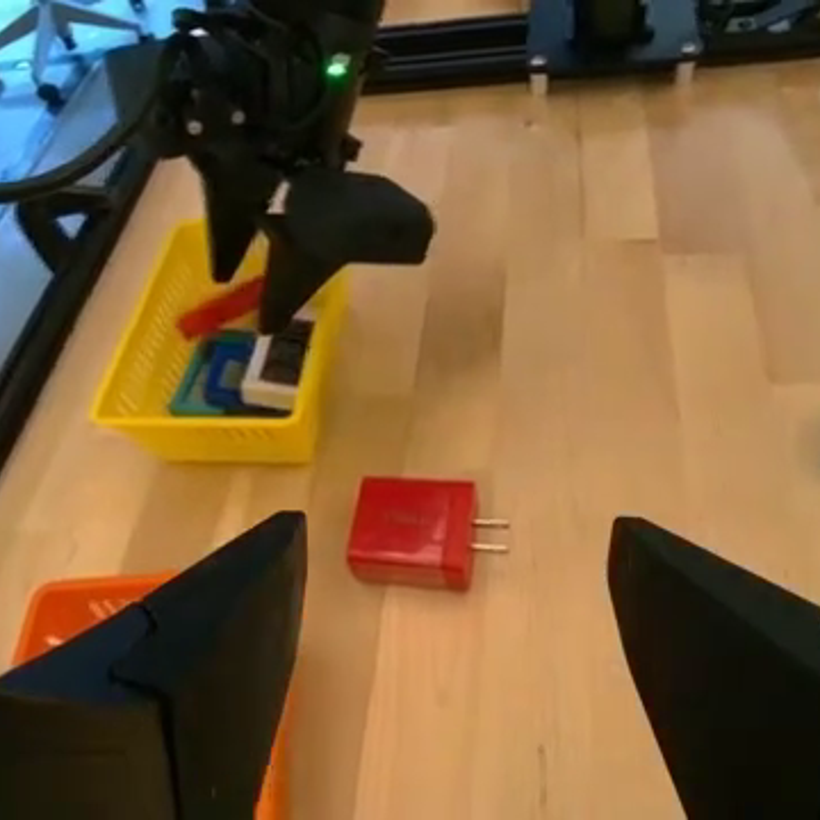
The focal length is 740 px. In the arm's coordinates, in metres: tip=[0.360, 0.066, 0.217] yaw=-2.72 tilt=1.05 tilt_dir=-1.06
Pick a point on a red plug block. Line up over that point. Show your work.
Red plug block: pixel (413, 525)
Where the gripper would land: below the picture
Gap right in the picture ≈ -0.030 m
Gap up in the picture ≈ 0.123 m
Picture right, in the arm's axes = (cos(yaw), sin(yaw)) = (cos(-2.72), sin(-2.72)) = (-0.912, -0.409)
Picture up, in the arm's axes = (-sin(yaw), cos(yaw)) = (0.409, -0.912)
Move = gap right * picture right + gap up * picture up = -0.030 * (-0.912, -0.409) + 0.123 * (0.409, -0.912) = (0.078, -0.100) m
Goal = tip + move = (0.360, 0.066) + (0.078, -0.100) = (0.438, -0.034) m
Length of the move = sqrt(0.078^2 + (-0.100)^2) = 0.127 m
Lined up before moving (within 0.02 m)? 0.127 >= 0.02, so no
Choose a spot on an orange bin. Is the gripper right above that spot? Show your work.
Orange bin: pixel (74, 604)
Where the gripper would land: below the picture
Gap right in the picture ≈ -0.176 m
Gap up in the picture ≈ 0.084 m
Picture right, in the arm's axes = (cos(yaw), sin(yaw)) = (cos(-2.72), sin(-2.72)) = (-0.912, -0.409)
Picture up, in the arm's axes = (-sin(yaw), cos(yaw)) = (0.409, -0.912)
Move = gap right * picture right + gap up * picture up = -0.176 * (-0.912, -0.409) + 0.084 * (0.409, -0.912) = (0.195, -0.005) m
Goal = tip + move = (0.360, 0.066) + (0.195, -0.005) = (0.555, 0.061) m
Length of the move = sqrt(0.195^2 + (-0.005)^2) = 0.195 m
Lined up (within 0.02 m)? 0.195 >= 0.02, so no
